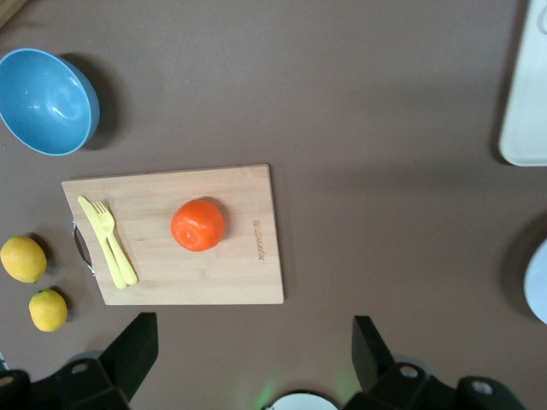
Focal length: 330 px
Q1. How far are the fingers' ends from the orange near column 198, row 225?
A) 9 centimeters
B) 17 centimeters
C) 56 centimeters
D) 31 centimeters
A1. D

